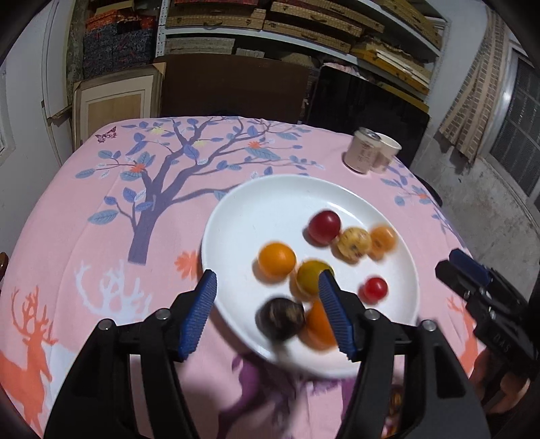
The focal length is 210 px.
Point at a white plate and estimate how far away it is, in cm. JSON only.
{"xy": [267, 209], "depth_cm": 26.1}
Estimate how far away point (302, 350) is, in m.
0.15
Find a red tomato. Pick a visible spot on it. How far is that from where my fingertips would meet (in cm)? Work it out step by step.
Where the fingertips would meet: at (266, 276), depth ≈ 13.1 cm
Red tomato: at (325, 226), depth ≈ 22.9 cm
Forward = object depth - fingertip depth = 22.9 - 13.1 = 9.8 cm
Right of the fingertips ≈ 6.6 cm
Down from the fingertips ≈ -3.0 cm
Straight-line distance = √(forward² + right² + down²) = √(9.8² + 6.6² + (-3.0)²) = 12.2 cm
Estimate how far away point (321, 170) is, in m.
0.38
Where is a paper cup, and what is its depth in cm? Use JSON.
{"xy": [388, 147], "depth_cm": 38.3}
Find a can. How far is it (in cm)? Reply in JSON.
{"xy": [360, 154], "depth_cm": 38.9}
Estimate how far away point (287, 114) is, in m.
1.13
